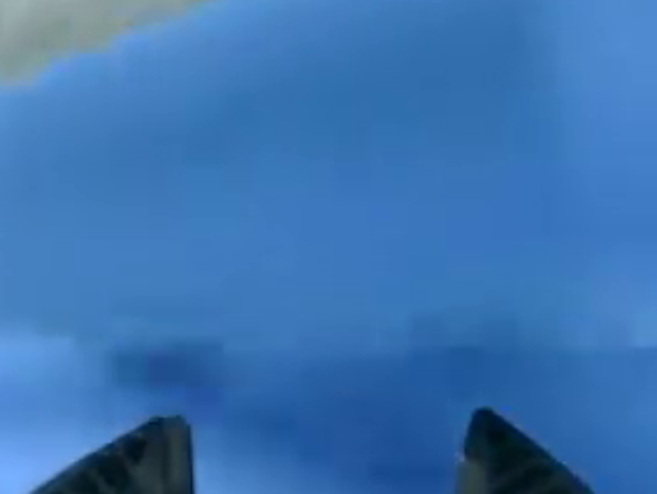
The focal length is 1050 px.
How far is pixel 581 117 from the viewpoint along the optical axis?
140mm

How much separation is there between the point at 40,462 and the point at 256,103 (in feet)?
0.218

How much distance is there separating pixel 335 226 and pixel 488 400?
0.031m

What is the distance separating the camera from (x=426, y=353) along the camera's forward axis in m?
0.145

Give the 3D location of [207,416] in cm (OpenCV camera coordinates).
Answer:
(-1.8, 2.5, 15.3)

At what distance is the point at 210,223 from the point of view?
0.478 feet

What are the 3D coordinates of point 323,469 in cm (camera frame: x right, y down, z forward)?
(-0.1, 3.3, 15.8)

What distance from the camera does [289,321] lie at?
15.0 cm

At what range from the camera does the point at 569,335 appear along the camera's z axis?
14.3 centimetres

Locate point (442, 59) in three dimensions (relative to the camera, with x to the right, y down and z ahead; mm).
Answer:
(14, -24, 138)

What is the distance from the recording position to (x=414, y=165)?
14.3 centimetres

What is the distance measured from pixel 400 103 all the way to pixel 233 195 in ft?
0.084

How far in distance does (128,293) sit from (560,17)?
0.069 meters

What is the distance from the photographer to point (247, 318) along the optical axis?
151 millimetres

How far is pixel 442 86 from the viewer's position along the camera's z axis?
13.9cm

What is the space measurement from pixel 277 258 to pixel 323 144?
0.018 metres

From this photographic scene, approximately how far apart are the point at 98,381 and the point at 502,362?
0.059 meters

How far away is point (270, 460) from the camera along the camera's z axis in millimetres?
157
